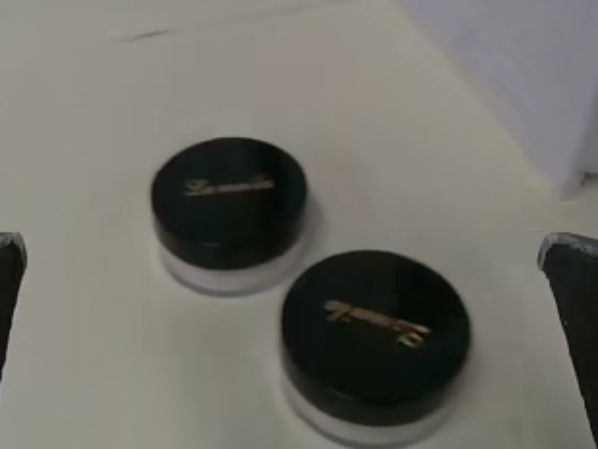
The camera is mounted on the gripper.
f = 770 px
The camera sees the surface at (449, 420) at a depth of 23.1 cm.
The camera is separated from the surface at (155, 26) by 36.5 cm.
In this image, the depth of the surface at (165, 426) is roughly 22.3 cm.
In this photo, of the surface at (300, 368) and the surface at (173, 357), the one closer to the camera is the surface at (300, 368).
